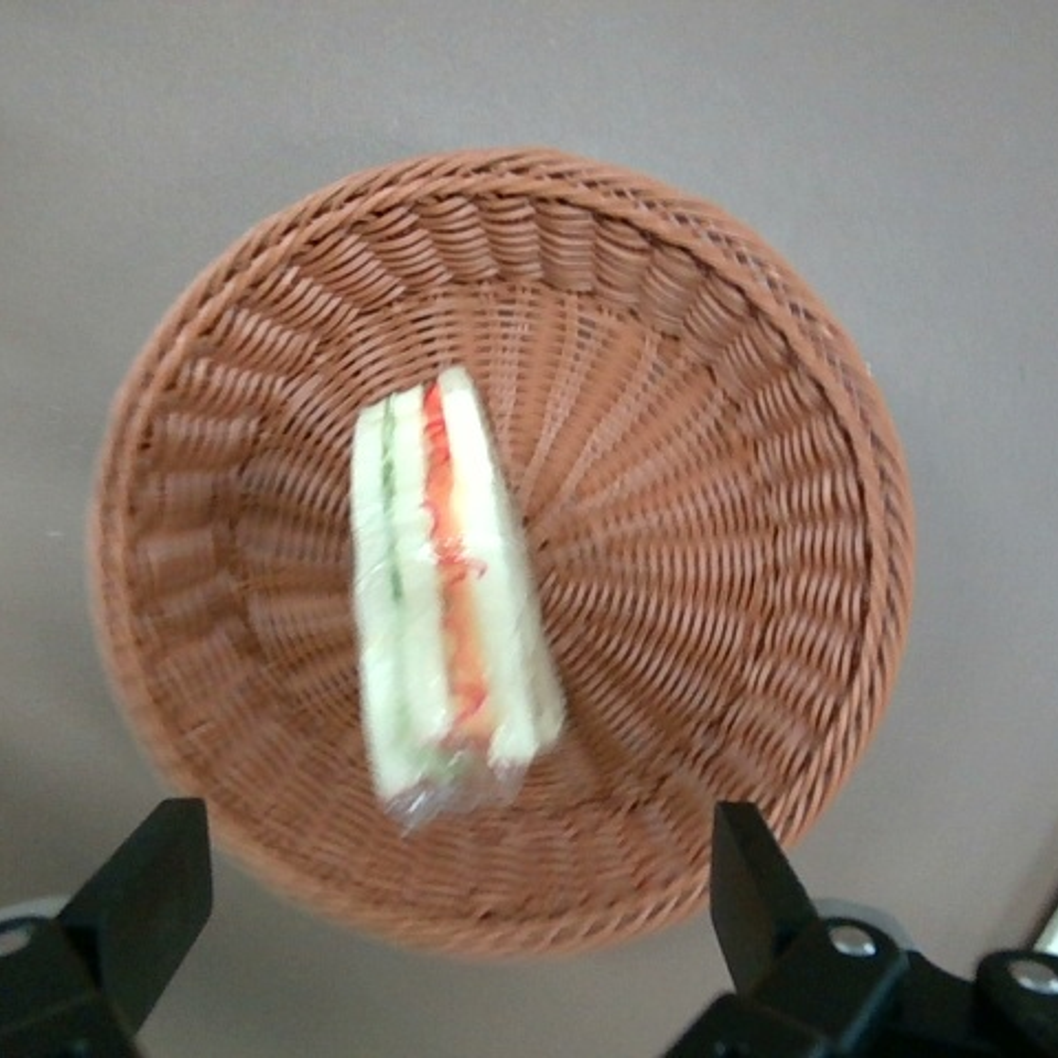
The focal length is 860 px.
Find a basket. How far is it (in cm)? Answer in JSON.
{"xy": [746, 508], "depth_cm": 33.7}
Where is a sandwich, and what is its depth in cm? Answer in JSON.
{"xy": [448, 596], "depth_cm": 25.8}
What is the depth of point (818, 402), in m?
0.29
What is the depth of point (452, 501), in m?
0.27
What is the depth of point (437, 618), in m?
0.25
